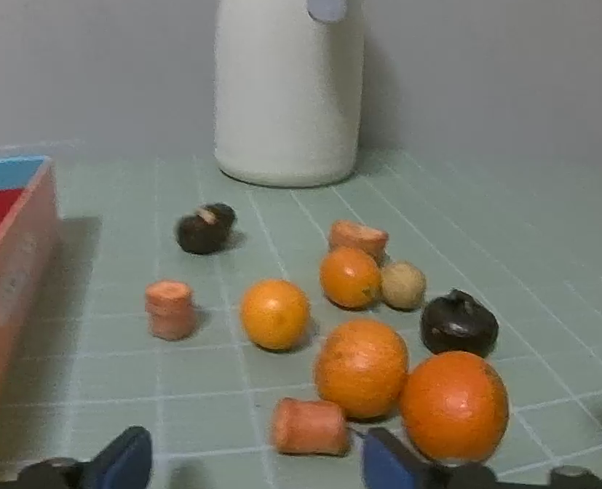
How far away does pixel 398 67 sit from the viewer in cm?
59.3

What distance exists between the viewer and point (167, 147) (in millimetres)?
574

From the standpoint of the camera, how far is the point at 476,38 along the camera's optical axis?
23.44 inches

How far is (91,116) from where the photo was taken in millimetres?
543

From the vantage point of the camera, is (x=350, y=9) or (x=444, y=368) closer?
(x=444, y=368)

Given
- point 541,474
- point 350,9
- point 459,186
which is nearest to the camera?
point 541,474

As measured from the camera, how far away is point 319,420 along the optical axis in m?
0.18

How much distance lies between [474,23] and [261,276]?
0.46 metres

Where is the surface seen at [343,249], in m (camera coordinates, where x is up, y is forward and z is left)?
(-0.002, 0.290, -0.023)

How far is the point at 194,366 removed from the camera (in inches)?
9.21

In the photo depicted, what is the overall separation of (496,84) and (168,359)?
1.810 ft

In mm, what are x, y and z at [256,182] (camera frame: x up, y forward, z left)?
(53, 459, 37)

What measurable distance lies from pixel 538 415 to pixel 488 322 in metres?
0.05

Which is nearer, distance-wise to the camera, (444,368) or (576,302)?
(444,368)

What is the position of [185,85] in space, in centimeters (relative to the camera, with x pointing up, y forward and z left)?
(17.2, 55.3, 12.0)

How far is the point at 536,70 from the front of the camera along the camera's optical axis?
0.63 m

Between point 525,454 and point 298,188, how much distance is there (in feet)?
1.02

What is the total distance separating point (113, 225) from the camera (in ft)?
1.23

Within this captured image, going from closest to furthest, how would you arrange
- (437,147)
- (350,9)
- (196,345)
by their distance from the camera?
(196,345) → (350,9) → (437,147)

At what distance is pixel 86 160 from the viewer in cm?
52.5

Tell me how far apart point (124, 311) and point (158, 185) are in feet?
0.66

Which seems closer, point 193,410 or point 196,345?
point 193,410

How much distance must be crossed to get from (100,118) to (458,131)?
1.363 feet
